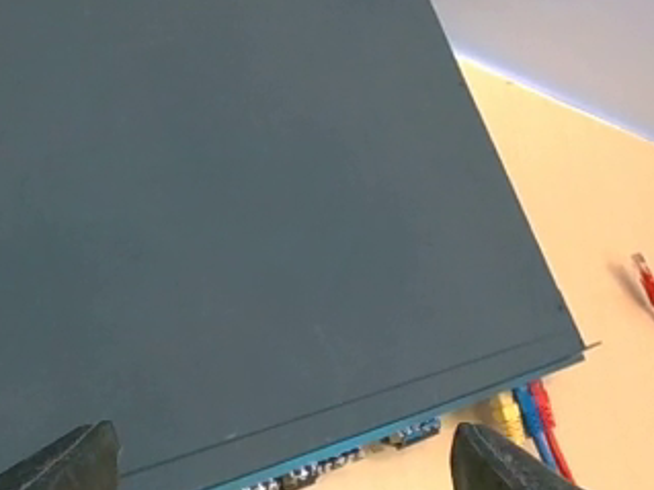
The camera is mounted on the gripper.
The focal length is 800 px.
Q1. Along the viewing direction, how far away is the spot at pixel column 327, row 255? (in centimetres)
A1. 39.7 cm.

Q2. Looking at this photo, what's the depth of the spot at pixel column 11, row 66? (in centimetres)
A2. 34.4 cm.

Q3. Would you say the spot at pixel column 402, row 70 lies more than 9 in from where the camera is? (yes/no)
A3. Yes.

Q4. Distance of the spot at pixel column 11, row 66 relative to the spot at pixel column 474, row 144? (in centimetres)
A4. 27.4 cm.

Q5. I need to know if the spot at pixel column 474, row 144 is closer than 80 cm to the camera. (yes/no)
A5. Yes.

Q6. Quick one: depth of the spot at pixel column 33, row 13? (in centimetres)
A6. 36.3 cm.

